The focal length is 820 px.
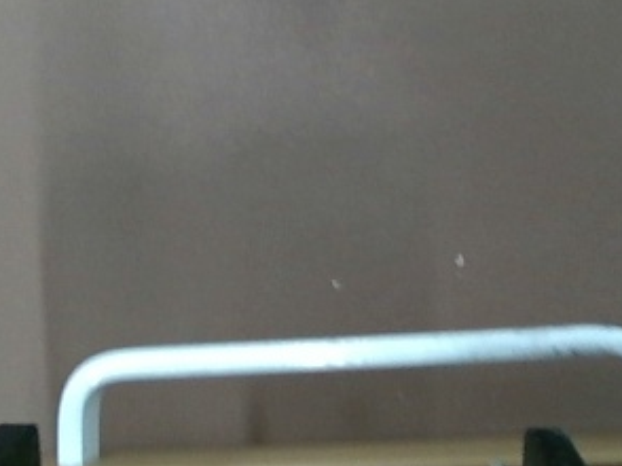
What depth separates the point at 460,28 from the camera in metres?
0.356

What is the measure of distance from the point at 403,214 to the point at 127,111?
0.135 metres

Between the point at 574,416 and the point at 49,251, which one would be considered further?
the point at 49,251

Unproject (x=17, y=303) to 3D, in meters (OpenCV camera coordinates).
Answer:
(-0.136, 0.032, 0.387)

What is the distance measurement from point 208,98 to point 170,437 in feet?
0.504

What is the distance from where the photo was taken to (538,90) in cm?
35.4

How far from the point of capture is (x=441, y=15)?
35.7 centimetres

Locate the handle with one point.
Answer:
(369, 354)

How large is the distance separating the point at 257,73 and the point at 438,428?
0.177 m

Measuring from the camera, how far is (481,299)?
0.361 m

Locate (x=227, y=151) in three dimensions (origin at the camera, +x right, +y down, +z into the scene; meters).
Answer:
(-0.038, -0.037, 0.372)

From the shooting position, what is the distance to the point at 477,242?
0.360 meters

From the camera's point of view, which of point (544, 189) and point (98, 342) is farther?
point (98, 342)

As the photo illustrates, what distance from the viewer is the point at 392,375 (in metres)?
0.367

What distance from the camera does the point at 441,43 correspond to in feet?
1.173

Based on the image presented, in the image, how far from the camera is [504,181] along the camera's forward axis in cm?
35.7

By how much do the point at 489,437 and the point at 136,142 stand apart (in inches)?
8.05
